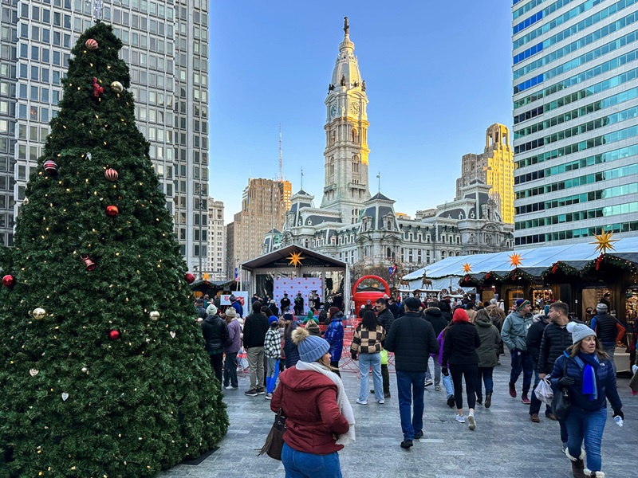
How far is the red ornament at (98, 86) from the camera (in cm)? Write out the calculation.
Edge pixels: (96, 77), (97, 97)
True size ≈ 27.5 cm
Apparent size = √((97 − 96)² + (97 − 77)²) = 20 px
Focal length ≈ 510 px
Depth = focal length × true size ÷ apparent size = 510 × 27.5 ÷ 20 = 701.2 cm
